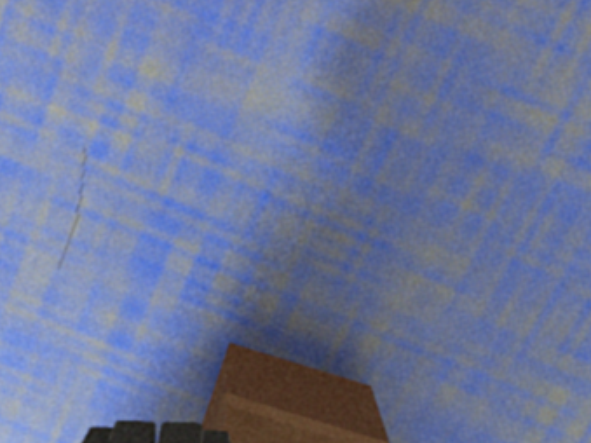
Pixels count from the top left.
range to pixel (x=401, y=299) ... 13.3 cm
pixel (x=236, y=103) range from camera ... 12.0 cm
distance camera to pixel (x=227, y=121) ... 12.1 cm
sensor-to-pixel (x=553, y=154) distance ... 12.6 cm
